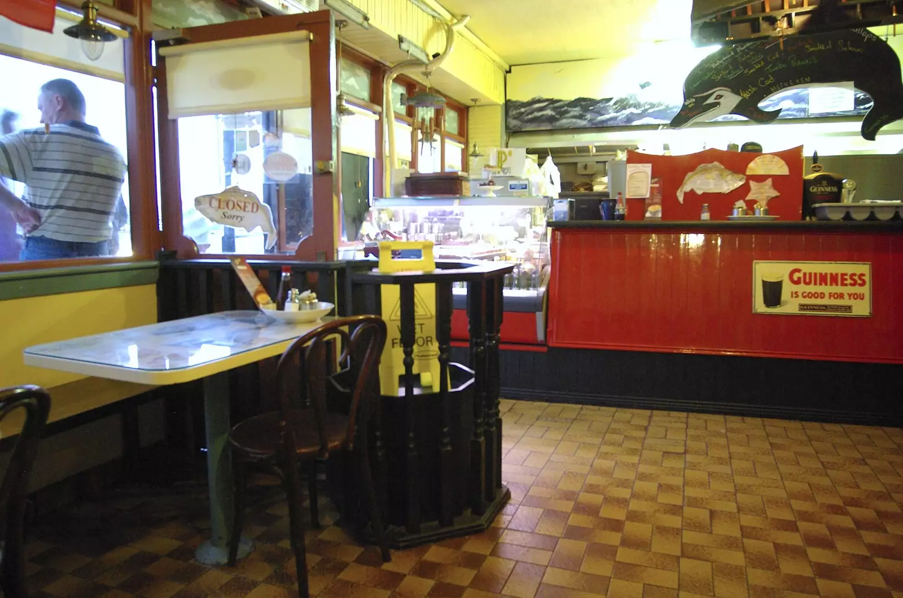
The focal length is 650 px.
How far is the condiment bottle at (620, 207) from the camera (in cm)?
489.8
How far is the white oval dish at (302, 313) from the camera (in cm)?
274.8
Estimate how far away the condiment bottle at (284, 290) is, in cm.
307.6
